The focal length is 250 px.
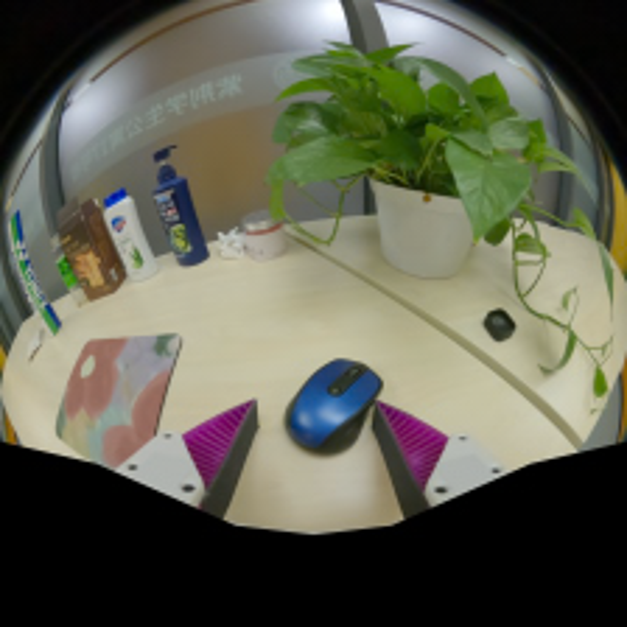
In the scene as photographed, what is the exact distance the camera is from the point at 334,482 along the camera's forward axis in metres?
0.156

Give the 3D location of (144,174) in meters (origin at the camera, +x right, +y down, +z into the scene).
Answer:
(-0.434, -0.352, 0.430)

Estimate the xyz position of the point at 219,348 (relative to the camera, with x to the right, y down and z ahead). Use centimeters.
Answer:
(-11.0, 4.2, 27.1)

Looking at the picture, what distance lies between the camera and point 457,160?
0.116m

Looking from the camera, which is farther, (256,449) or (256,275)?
(256,275)

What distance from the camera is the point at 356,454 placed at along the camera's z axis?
17.3 centimetres

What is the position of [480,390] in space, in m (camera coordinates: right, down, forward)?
(0.167, 0.078, 0.195)

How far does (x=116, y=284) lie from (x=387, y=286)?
0.558m

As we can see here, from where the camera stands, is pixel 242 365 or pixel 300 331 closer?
pixel 242 365

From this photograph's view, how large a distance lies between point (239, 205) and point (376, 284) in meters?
0.413

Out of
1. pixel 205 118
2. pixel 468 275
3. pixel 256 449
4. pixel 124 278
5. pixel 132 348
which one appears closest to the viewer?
pixel 256 449

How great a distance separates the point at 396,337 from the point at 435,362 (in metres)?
0.053

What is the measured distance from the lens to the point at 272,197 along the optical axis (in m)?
0.245

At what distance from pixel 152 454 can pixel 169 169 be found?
0.431 metres

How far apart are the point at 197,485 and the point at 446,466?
0.320ft

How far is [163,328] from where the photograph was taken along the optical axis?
1.005 ft

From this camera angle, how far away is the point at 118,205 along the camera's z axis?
1.008 feet

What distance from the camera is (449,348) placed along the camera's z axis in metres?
0.239

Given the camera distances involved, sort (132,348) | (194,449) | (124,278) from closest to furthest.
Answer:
(194,449) < (132,348) < (124,278)

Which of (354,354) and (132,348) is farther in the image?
(132,348)

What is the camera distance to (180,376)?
24.4 cm

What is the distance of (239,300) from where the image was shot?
33.2 centimetres

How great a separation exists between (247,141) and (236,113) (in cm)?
8.3
